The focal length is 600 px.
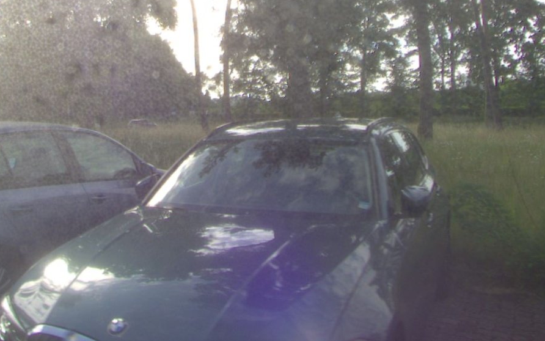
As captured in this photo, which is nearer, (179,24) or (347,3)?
(347,3)

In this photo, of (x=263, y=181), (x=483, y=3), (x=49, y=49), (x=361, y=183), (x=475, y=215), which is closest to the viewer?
(x=361, y=183)

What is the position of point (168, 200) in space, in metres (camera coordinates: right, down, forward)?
(-0.68, 0.19, 3.87)

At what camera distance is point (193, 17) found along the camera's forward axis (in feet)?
124

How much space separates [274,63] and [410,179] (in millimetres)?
4981

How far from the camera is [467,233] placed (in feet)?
20.0

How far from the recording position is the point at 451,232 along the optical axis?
5.77 meters

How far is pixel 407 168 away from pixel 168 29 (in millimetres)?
18860

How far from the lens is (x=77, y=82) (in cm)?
2508

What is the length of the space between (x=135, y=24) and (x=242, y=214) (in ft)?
59.5

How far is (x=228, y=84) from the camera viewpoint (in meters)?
49.2

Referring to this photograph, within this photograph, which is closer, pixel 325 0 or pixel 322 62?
pixel 325 0

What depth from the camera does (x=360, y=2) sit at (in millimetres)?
9320

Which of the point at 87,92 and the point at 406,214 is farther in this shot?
the point at 87,92

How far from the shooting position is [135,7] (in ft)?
68.6

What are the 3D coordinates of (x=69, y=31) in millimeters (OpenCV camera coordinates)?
(-8025, -5289, 22586)

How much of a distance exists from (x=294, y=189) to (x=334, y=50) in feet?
20.3

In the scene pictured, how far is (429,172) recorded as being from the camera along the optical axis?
5224mm

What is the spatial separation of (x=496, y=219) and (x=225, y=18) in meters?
46.2

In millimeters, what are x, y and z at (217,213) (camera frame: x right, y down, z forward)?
(-434, 322, 4740)

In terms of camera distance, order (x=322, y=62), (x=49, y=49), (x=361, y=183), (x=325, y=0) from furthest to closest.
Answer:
(x=49, y=49)
(x=322, y=62)
(x=325, y=0)
(x=361, y=183)

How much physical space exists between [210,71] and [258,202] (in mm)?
49072

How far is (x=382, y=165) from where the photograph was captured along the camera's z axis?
3709 mm
